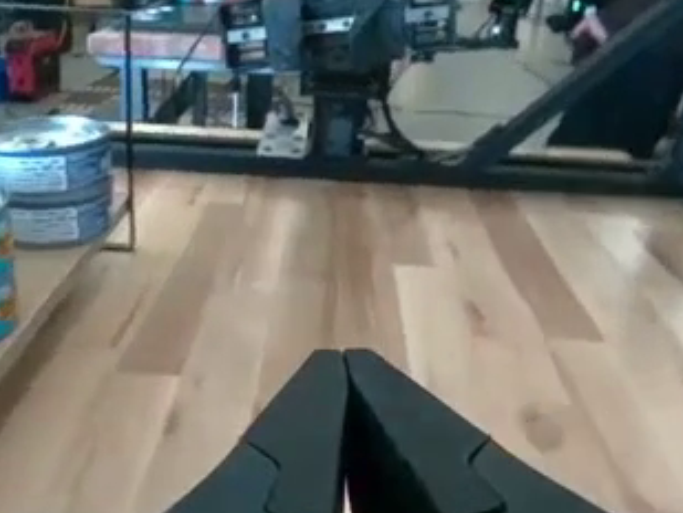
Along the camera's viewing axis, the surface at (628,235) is 66.0 cm out.
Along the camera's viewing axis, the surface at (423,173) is 75.3 cm out.
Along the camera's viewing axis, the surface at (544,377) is 43.2 cm out.
